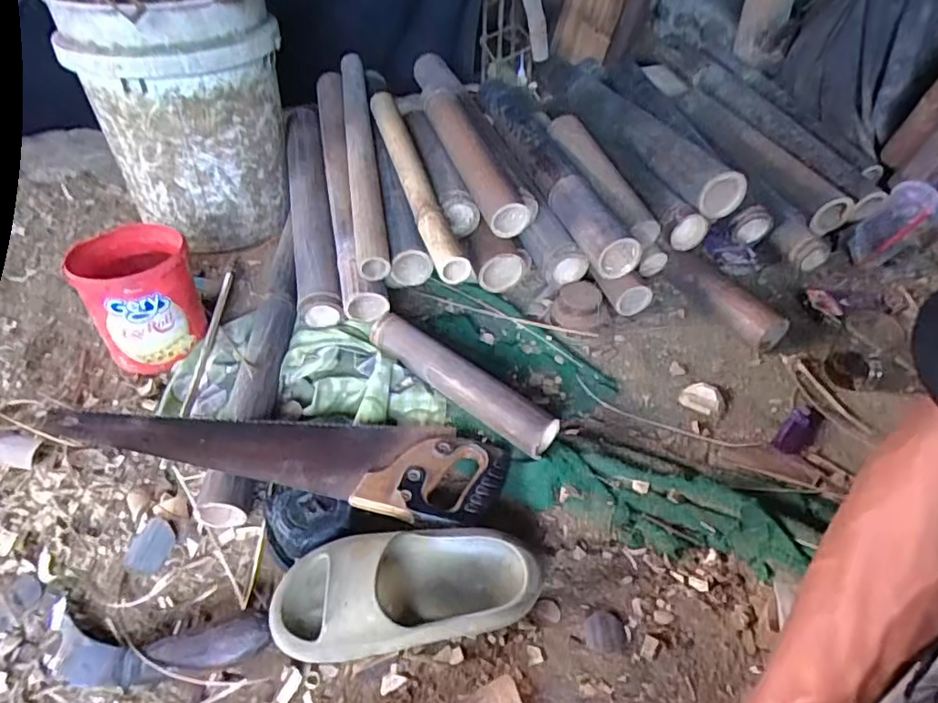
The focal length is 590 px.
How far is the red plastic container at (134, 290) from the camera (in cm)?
81.0
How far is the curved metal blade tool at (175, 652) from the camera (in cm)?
55.1
